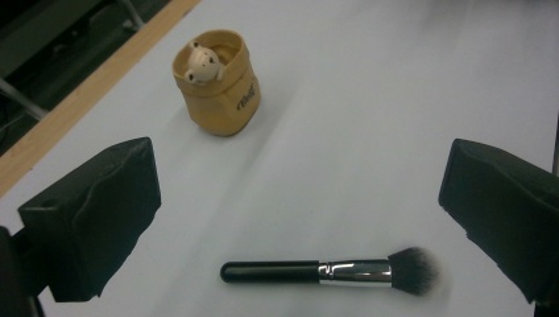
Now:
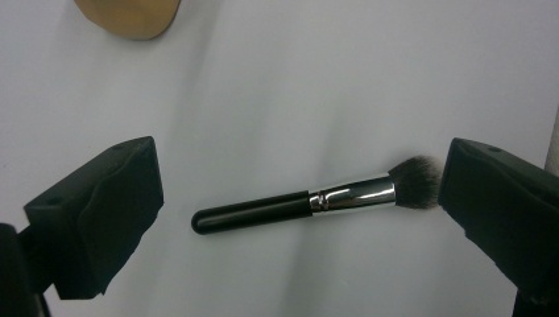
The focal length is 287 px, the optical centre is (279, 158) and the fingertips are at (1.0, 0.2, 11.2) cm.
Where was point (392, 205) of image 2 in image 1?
[389, 286]
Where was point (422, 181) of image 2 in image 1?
[414, 266]
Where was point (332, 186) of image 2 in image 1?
[339, 260]
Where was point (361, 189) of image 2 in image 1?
[363, 267]
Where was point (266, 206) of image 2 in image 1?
[283, 267]
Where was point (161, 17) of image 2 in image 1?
[237, 123]
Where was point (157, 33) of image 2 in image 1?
[232, 133]
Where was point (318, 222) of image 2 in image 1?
[325, 291]
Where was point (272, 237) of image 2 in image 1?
[283, 297]
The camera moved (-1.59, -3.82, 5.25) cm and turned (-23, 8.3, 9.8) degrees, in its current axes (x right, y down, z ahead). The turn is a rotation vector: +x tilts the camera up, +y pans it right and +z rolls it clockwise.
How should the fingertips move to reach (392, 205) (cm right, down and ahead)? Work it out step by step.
Match in image 1: (389, 286)
Lens distortion: small
With the camera's turn undone = (389, 286) rotated by (23, -8.3, -9.8) degrees = (345, 147)
Disparity in y = 147 - 205 = -58 px
Pixels from centre = 147 - 158 = -11 px
Depth = (focal length * move down - pixels from centre * move ahead) / disparity = (287 * (-3.82) - (-11) * 5.25) / (-58) = (-1096.34 - (-57.75)) / (-58) = -1038.59 / (-58) = 17.9 cm
Right of the camera = (x - centre x) * depth / focal length = (392 - 279) * 17.9 / 287 = 7.0 cm
Down from the camera = (y - centre y) * depth / focal length = (205 - 158) * 17.9 / 287 = 2.9 cm
Offset = (right, down, depth) - fingertips = (7.0, 2.9, 17.9) - (1.0, 0.2, 11.2) = (6.0, 2.7, 6.7) cm
Would the fingertips close on that exact spot? no
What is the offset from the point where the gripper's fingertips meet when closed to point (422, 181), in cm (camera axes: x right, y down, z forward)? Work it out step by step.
Match in image 1: (414, 266)
Lens distortion: small
With the camera's turn undone = (414, 266) rotated by (23, -8.3, -9.8) degrees = (366, 126)
Disparity in x = 366 - 422 = -56 px
Pixels from centre = 366 - 279 = 87 px
Depth = (focal length * move right - pixels from centre * move ahead) / disparity = (287 * (-1.59) - 87 * 5.25) / (-56) = (-456.33 - 456.75) / (-56) = -913.08 / (-56) = 16.3 cm
Right of the camera = (x - centre x) * depth / focal length = (422 - 279) * 16.3 / 287 = 8.1 cm
Down from the camera = (y - centre y) * depth / focal length = (181 - 158) * 16.3 / 287 = 1.3 cm
Offset = (right, down, depth) - fingertips = (8.1, 1.3, 16.3) - (1.0, 0.2, 11.2) = (7.1, 1.1, 5.1) cm
Would the fingertips close on that exact spot? no
